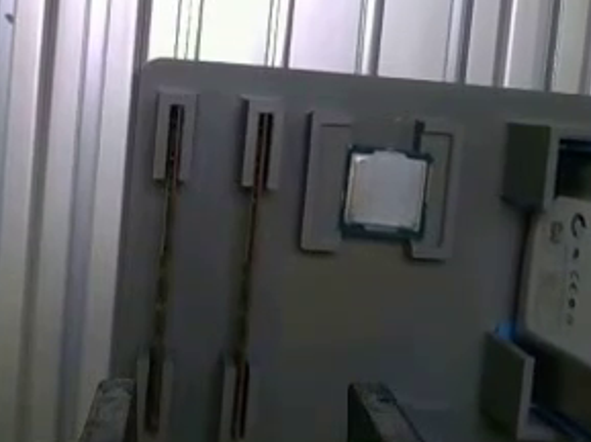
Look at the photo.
Query: Tearing strips off a print of this image starting at its top, which of the ram or the square processor is torn away first?
Result: The square processor.
Query: A point one quarter of the way from the square processor toward the ram lies on which side of the square processor, left or right?
Result: Left.
Query: Camera's view: is leftward or rightward the way to push the square processor so it ends up touching the ram?
Result: Leftward.
